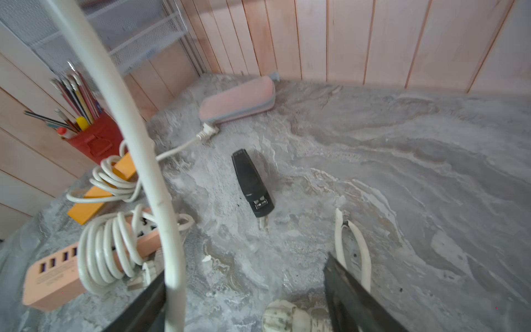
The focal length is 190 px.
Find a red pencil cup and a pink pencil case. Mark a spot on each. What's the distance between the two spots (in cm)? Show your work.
Red pencil cup: at (98, 141), depth ≈ 38.4 cm
Pink pencil case: at (247, 99), depth ≈ 38.1 cm
Gap in the image plane ≈ 31.9 cm
Depth gap = 38.4 − 38.1 = 0.3 cm
Total distance = √(gap in the image plane² + depth gap²) = √(31.9² + 0.3²) = 31.9 cm
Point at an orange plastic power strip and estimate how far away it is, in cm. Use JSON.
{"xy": [82, 211], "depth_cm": 32.2}
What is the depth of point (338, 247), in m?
0.20
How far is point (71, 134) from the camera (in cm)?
36.1
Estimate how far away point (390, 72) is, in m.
0.33
